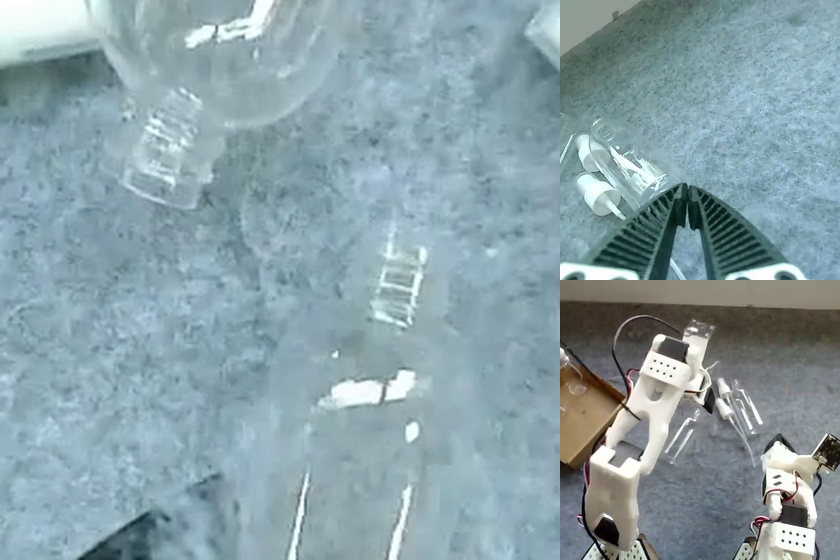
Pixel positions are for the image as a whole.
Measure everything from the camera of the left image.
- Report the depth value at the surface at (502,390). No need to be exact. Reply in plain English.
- I'd estimate 20 cm.
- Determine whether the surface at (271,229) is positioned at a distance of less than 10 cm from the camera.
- no
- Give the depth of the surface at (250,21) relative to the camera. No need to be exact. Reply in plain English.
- Estimated at 18 cm.
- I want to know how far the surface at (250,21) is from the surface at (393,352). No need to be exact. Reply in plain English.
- About 7 cm, straight-line.
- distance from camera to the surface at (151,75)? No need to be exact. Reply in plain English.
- About 18 cm.
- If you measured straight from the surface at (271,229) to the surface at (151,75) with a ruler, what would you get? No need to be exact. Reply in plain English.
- It comes to 4 cm.
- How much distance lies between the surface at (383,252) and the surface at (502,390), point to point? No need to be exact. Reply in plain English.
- 4 cm or so.
